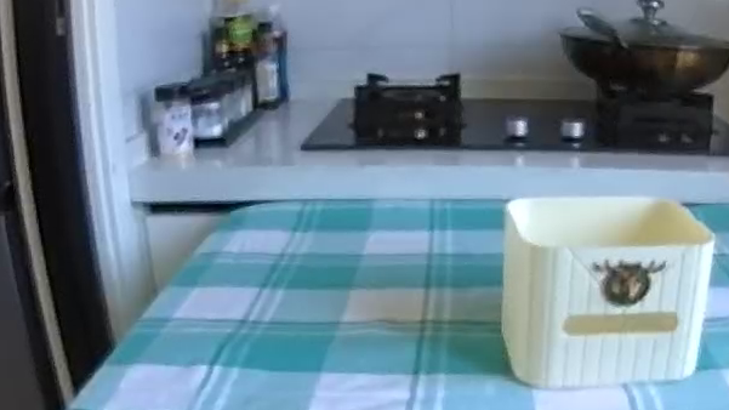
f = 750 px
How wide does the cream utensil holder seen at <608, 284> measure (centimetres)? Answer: Approx. 16.6 centimetres
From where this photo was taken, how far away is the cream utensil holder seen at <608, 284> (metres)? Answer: Approx. 0.571 metres
